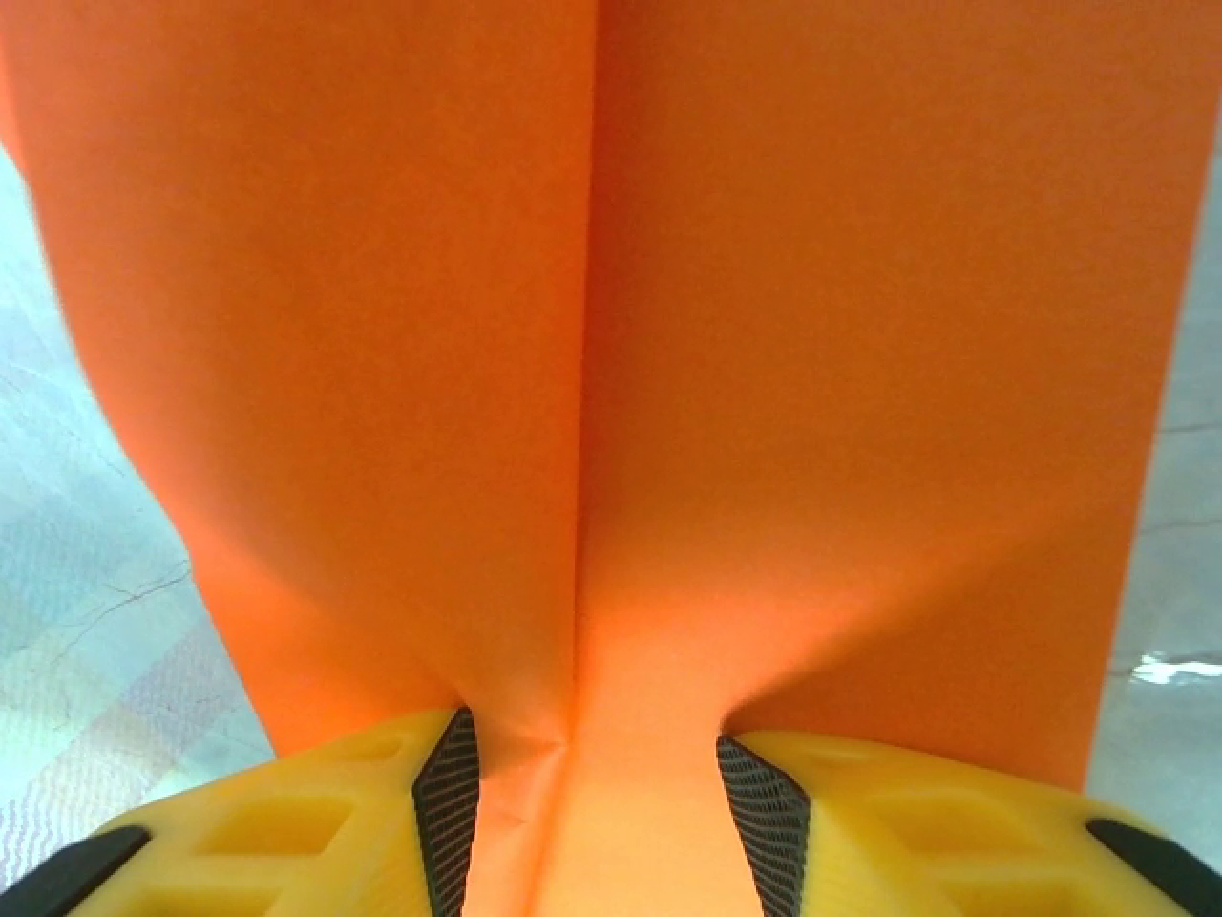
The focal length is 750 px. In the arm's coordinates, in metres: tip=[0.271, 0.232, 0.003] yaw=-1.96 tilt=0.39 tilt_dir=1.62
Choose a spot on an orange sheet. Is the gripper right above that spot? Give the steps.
Orange sheet: pixel (837, 390)
Going straight down, the gripper lands at: (613, 744)
Error right in the picture ≈ 0.019 m
Error up in the picture ≈ 0.050 m
Picture right, in the arm's axes = (cos(yaw), sin(yaw)) = (cos(-1.96), sin(-1.96)) = (-0.379, -0.925)
Picture up, in the arm's axes = (-sin(yaw), cos(yaw)) = (0.925, -0.379)
Move = error right · picture right + error up · picture up = 0.019 · (-0.379, -0.925) + 0.050 · (0.925, -0.379) = (0.039, -0.037) m
Goal = tip + move = (0.271, 0.232) + (0.039, -0.037) = (0.310, 0.195) m
Distance to move = √(0.039² + (-0.037)²) = 0.054 m
Lined up (within 0.02 m)? 0.054 ≥ 0.02, so no
